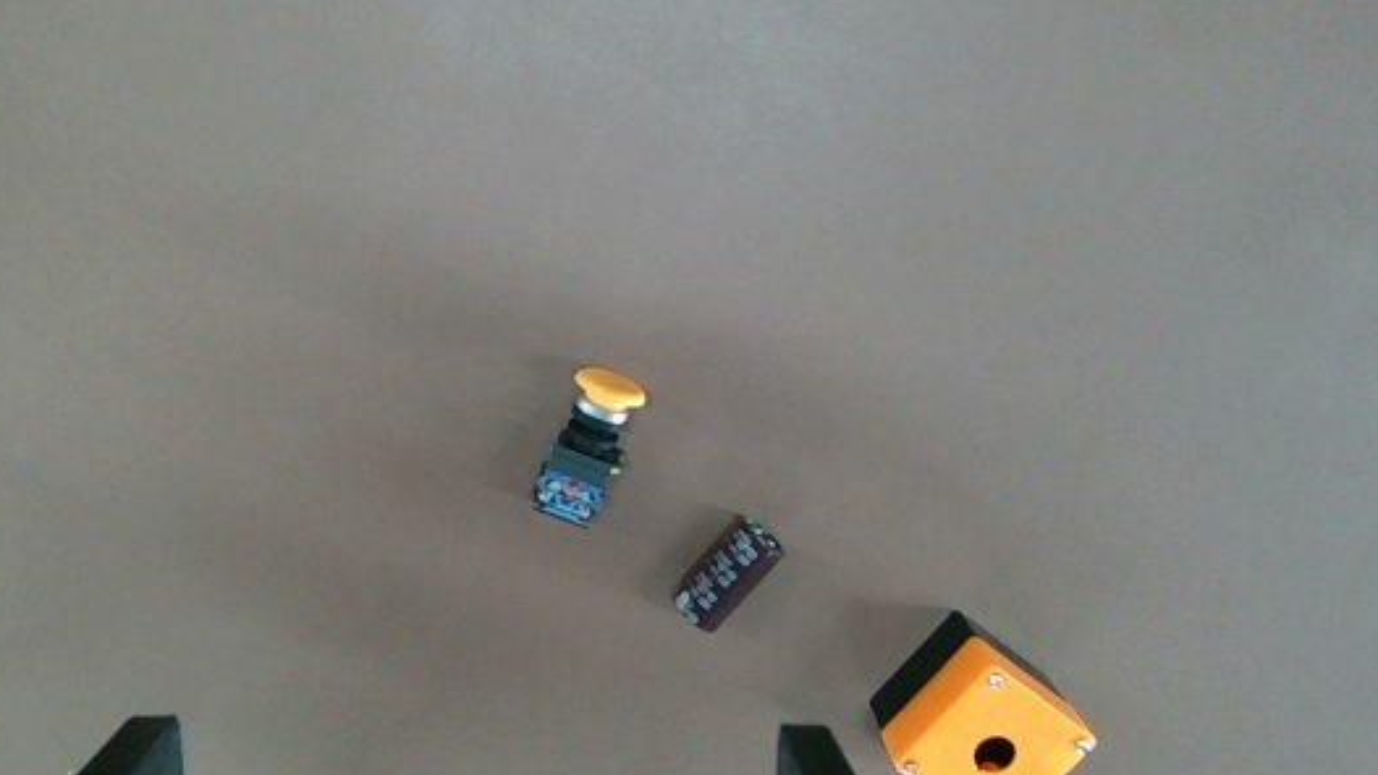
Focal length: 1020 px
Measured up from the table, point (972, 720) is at 60 mm.
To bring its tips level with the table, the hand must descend 395 mm.
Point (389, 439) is 0 mm above the table.
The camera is 538 mm above the table.
